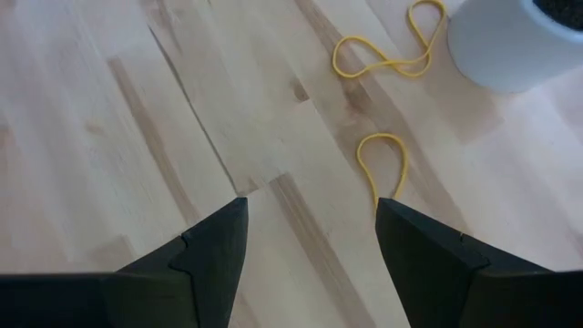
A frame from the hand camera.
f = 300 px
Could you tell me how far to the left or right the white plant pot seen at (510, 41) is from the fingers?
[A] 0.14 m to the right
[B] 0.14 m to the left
A
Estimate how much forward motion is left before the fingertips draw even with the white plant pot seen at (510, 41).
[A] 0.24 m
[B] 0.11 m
B
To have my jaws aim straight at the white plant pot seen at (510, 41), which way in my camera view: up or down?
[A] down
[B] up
B
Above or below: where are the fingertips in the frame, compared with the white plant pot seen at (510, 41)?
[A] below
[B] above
A
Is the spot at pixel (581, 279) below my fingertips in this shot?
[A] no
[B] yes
B
